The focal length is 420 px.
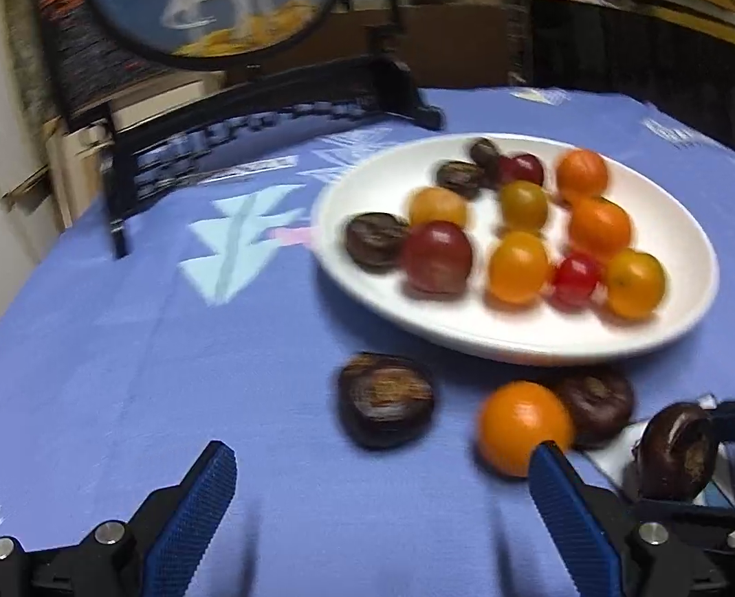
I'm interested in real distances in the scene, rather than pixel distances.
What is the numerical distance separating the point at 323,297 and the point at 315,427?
89 millimetres

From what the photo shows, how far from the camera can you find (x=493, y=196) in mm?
306

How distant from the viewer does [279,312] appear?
0.240 m

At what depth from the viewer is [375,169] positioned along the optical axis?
0.307 meters

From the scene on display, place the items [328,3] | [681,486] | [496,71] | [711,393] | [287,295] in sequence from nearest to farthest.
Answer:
[681,486] < [711,393] < [287,295] < [328,3] < [496,71]

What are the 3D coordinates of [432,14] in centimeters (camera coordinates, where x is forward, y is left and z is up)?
(96.1, -16.9, 78.5)

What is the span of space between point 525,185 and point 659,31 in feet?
4.214

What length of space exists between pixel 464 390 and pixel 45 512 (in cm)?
21.9

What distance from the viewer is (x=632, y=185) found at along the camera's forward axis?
27.3 centimetres

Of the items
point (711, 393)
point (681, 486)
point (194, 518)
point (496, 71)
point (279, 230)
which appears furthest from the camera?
point (496, 71)

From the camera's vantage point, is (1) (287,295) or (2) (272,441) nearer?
(2) (272,441)

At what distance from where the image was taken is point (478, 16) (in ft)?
3.139

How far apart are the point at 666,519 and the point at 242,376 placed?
19.9cm

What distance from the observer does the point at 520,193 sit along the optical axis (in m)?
0.242

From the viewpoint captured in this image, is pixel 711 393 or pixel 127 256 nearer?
pixel 711 393

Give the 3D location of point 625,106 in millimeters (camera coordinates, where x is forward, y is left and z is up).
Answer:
(542, -411, 324)

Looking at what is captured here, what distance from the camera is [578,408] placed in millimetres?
150

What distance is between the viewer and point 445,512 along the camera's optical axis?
14.1 centimetres

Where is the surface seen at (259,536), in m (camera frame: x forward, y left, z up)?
(0.140, 0.042, -0.090)

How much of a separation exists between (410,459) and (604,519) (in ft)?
0.323

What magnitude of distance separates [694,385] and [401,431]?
0.504 ft

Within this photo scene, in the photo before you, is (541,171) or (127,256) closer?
(541,171)

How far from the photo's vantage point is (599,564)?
0.062 m
